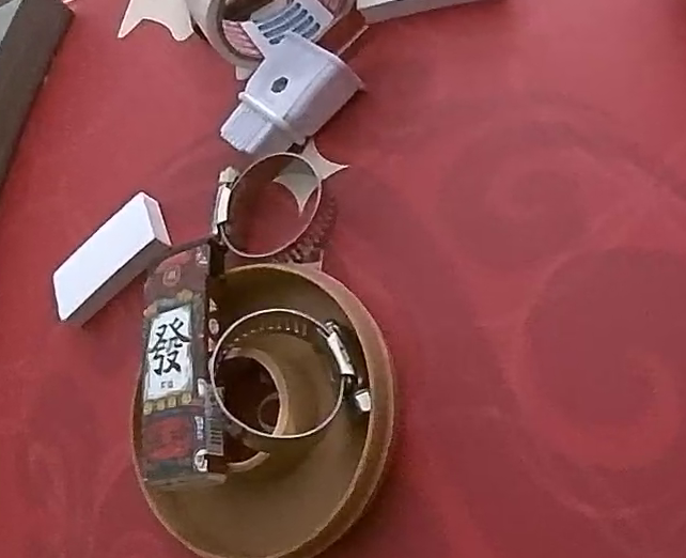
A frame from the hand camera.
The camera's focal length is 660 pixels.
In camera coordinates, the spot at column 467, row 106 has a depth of 7.5 inches.
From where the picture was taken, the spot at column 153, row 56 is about 10.5 inches away.
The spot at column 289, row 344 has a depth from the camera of 6.8 inches.
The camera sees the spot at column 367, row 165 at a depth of 7.8 inches.
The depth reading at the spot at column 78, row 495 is 8.2 inches.
